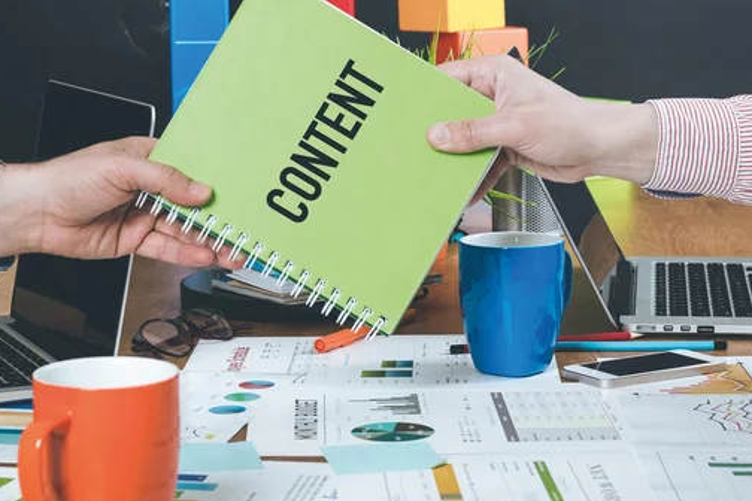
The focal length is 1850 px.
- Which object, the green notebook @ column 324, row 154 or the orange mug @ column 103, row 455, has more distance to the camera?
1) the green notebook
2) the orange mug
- 1) the green notebook
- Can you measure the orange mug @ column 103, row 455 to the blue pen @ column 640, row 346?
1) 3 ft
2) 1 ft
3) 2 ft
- 3) 2 ft
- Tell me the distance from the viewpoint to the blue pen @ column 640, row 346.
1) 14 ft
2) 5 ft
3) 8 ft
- 2) 5 ft
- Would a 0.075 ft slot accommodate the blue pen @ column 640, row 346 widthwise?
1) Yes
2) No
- 1) Yes
